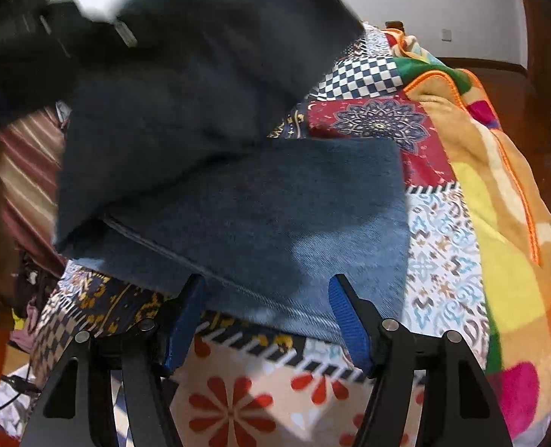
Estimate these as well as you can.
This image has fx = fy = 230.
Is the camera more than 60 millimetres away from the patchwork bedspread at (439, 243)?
Yes.
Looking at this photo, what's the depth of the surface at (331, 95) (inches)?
13.4 inches.
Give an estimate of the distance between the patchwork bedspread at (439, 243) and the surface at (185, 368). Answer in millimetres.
185 millimetres.
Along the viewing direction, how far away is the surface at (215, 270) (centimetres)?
13.4 centimetres.
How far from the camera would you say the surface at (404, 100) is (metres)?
0.260 metres.
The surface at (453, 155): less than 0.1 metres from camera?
No.
